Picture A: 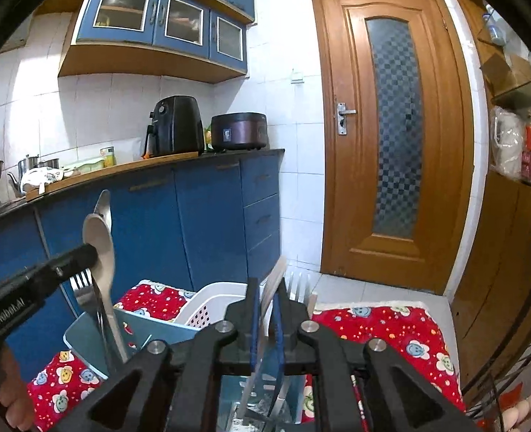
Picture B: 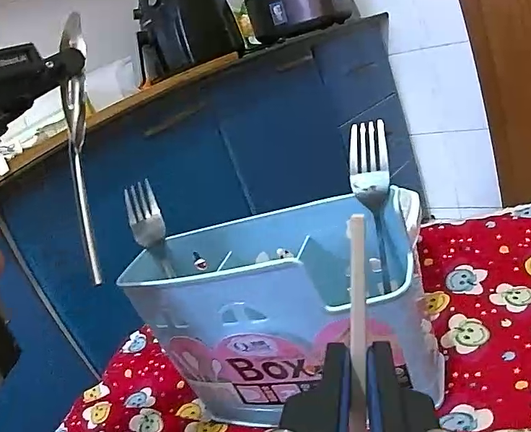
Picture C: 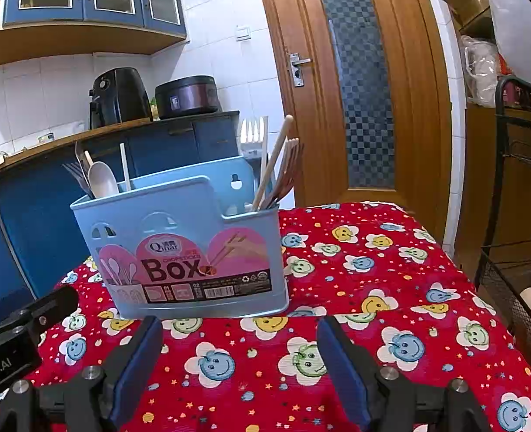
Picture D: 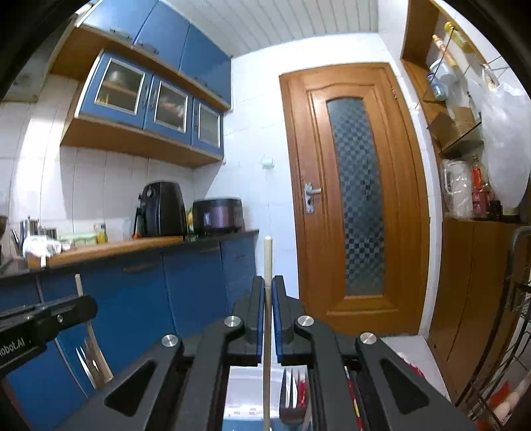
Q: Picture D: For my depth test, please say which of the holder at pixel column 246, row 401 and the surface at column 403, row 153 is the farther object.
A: surface at column 403, row 153
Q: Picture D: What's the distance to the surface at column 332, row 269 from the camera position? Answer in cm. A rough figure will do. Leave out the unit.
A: 118
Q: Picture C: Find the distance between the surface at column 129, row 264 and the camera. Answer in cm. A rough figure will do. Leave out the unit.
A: 21
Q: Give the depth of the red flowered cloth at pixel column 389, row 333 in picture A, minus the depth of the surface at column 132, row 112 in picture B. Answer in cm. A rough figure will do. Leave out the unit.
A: -50
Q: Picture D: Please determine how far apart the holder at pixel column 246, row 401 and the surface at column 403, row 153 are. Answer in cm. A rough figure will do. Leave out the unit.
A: 136
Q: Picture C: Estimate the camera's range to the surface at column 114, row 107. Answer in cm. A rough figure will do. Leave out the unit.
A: 87
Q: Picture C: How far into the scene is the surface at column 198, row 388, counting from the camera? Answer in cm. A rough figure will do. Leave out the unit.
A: 16
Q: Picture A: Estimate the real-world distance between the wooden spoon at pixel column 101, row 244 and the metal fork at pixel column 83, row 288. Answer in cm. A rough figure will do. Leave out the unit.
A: 6
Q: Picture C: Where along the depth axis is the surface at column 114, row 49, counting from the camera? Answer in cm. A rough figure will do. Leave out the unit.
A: 108
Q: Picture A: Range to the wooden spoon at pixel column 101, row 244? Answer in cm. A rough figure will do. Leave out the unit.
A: 13
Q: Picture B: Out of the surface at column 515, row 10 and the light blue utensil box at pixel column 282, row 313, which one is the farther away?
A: surface at column 515, row 10
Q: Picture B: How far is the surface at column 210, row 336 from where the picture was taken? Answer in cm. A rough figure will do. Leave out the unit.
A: 27
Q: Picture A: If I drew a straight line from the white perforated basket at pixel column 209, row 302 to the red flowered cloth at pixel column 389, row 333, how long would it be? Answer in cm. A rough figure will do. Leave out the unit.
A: 26
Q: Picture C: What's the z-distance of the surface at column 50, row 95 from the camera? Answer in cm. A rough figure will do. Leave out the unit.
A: 82
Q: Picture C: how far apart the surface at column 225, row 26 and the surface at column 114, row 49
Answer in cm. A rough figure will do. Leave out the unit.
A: 61
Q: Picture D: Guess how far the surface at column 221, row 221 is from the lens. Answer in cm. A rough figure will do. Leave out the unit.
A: 113
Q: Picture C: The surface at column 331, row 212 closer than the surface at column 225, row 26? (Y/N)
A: Y
